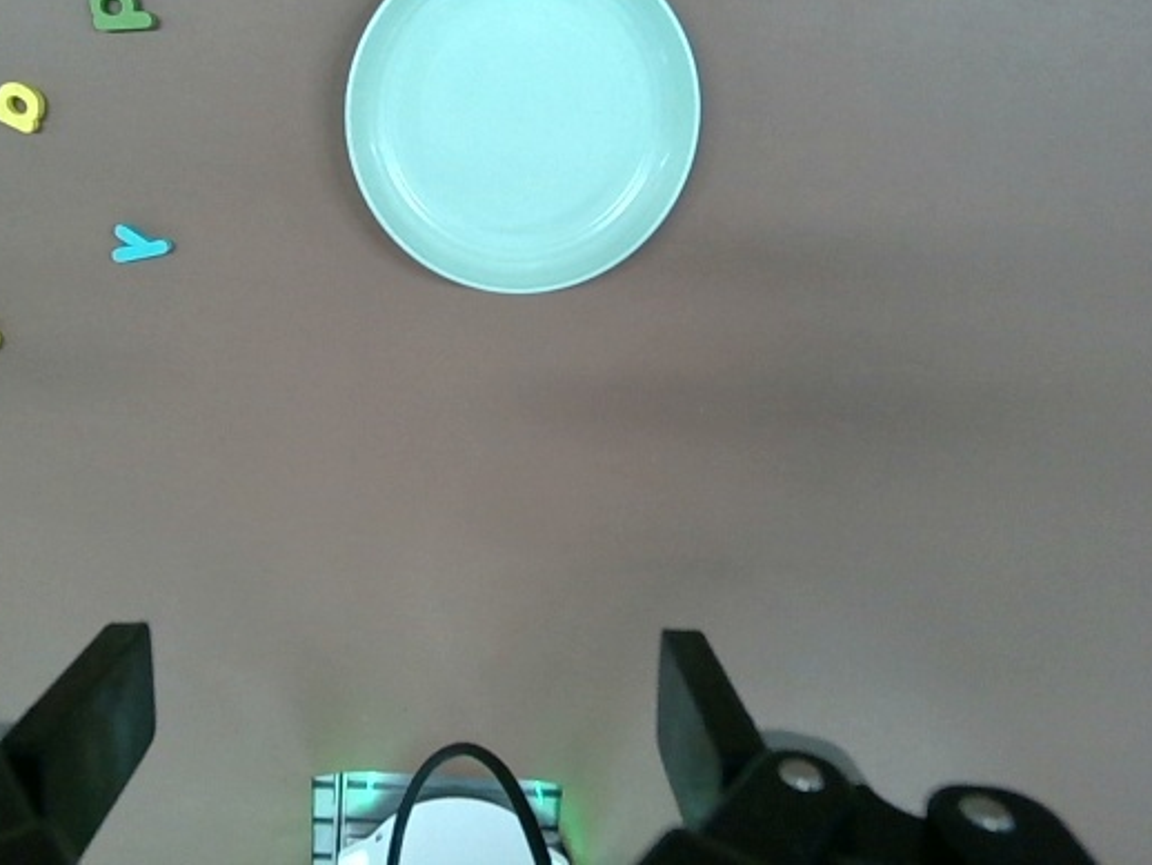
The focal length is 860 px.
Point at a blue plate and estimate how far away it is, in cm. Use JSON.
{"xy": [525, 92], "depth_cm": 49.5}
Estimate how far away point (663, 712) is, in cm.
14.1
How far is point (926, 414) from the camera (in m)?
0.572
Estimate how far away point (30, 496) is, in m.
0.585
